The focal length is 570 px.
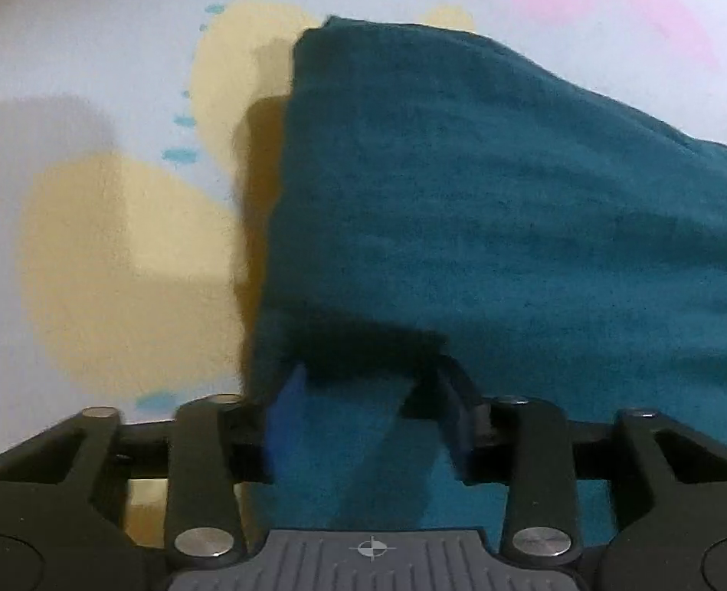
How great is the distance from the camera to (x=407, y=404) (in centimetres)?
15.1

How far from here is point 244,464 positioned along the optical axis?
3.75 inches

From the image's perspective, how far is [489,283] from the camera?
0.523ft

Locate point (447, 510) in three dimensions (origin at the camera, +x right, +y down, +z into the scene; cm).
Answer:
(2.2, 5.8, 14.5)

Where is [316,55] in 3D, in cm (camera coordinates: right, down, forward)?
(-1.6, -8.0, 17.9)

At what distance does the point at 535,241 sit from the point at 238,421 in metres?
0.10

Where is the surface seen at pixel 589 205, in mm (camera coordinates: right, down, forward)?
(71, -27, 168)

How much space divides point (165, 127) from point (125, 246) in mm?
57

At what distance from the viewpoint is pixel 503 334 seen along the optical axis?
158mm

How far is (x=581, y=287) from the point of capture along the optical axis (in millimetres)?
165

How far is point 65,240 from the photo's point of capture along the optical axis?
0.578 feet

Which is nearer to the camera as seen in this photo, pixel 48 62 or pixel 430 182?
pixel 430 182

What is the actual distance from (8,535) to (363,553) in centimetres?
4.5

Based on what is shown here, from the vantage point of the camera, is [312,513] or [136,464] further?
[312,513]

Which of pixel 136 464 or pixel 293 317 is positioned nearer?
pixel 136 464

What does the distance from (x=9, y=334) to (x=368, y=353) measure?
0.11m

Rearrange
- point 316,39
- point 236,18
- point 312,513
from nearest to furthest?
point 312,513
point 316,39
point 236,18

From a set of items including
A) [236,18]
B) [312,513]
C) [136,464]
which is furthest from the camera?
[236,18]

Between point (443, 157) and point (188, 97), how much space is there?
117mm

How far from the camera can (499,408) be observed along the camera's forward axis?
0.10 meters

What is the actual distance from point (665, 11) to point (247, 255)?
1.106 ft

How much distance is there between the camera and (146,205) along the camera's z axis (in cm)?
18.9

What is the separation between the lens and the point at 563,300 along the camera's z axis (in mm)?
163
